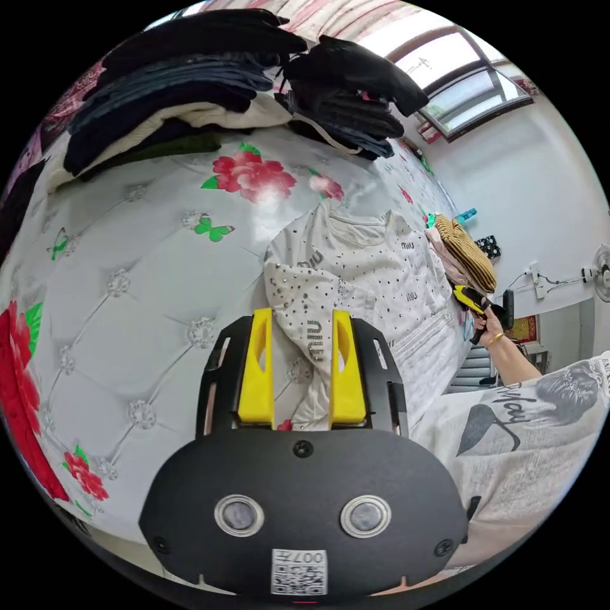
Measured point to point, the white short sleeve shirt @ (375, 267) and the point at (304, 202) are 0.20 m apart.
The distance from the camera to the white short sleeve shirt @ (375, 267) comes out to 0.37 m.
The point at (278, 372) and the point at (218, 317) are 0.11 m apart.
The depth of the point at (219, 185) is 0.25 m.
Relative to the camera, the point at (338, 246) sits at a depth of 0.32 m.
